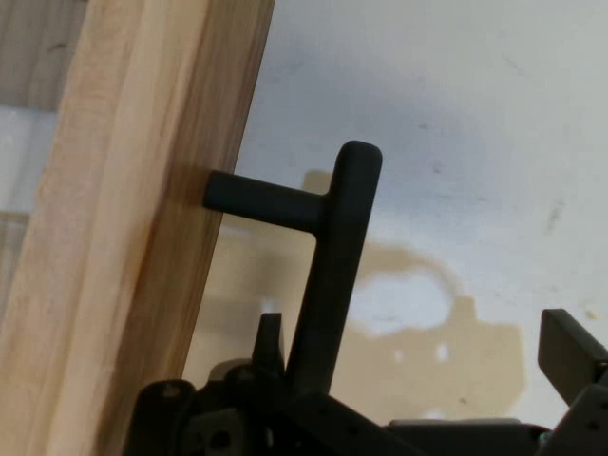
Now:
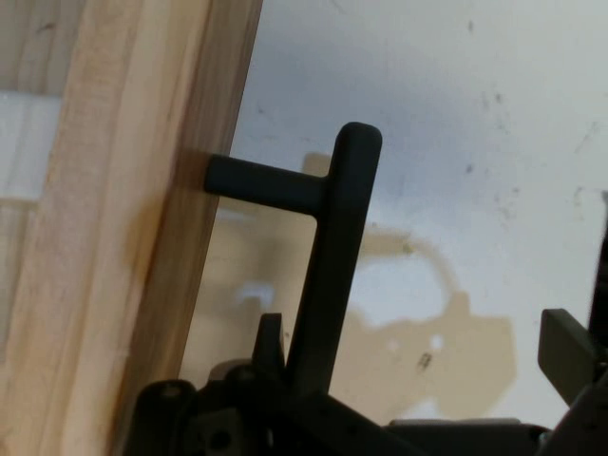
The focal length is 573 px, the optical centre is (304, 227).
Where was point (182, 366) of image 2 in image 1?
hidden
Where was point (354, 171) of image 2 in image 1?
moved
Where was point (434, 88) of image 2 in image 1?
out of view
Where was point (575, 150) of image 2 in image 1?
out of view
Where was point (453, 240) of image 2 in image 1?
out of view
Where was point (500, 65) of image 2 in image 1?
out of view
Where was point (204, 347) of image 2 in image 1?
[386, 406]
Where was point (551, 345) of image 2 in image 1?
on the gripper
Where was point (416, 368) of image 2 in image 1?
hidden
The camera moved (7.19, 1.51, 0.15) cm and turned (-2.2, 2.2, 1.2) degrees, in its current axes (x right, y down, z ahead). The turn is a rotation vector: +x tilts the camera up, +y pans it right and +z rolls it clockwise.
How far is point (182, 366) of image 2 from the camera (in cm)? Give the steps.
Match in image 1: hidden, so can't triangulate
Depth ≈ 25.4 cm
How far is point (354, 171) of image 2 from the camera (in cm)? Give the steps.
Match in image 1: it moved, so can't triangulate
Depth ≈ 17.4 cm
